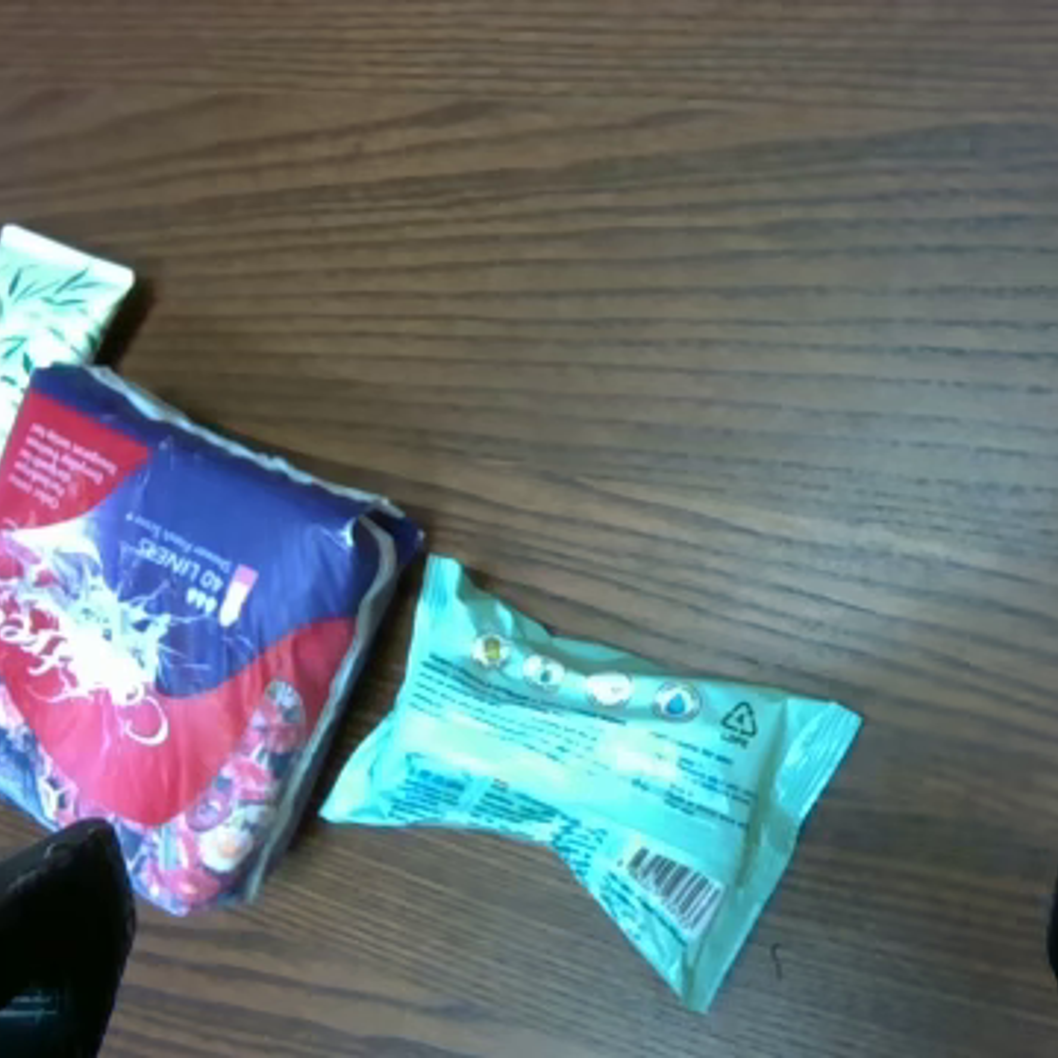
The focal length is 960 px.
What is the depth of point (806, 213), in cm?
28.2
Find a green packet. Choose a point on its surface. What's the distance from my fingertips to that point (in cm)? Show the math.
Where the fingertips would meet: pixel (582, 875), depth ≈ 9.5 cm
Green packet: pixel (551, 745), depth ≈ 25.5 cm
Forward = object depth − fingertip depth = 25.5 − 9.5 = 16.0 cm
Right of the fingertips ≈ -0.9 cm
Down from the fingertips ≈ 2.4 cm
Straight-line distance = √(forward² + right² + down²) = √(16.0² + (-0.9)² + 2.4²) = 16.2 cm
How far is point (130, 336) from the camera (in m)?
0.351
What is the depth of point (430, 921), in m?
0.293
